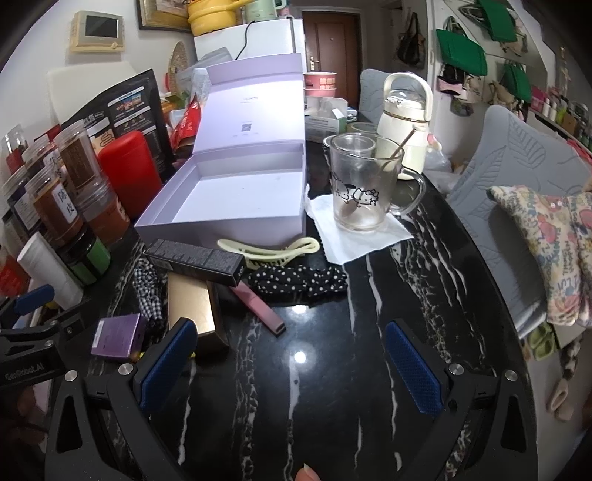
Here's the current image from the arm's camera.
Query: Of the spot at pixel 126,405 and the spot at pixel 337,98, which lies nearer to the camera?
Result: spot at pixel 126,405
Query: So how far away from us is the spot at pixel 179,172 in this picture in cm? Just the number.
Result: 35.3
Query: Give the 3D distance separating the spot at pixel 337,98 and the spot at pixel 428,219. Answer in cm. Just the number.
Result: 34.1
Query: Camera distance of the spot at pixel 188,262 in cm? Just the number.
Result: 19.8
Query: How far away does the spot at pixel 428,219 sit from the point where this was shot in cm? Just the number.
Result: 29.6
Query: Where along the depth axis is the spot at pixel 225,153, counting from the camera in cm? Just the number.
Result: 39.3
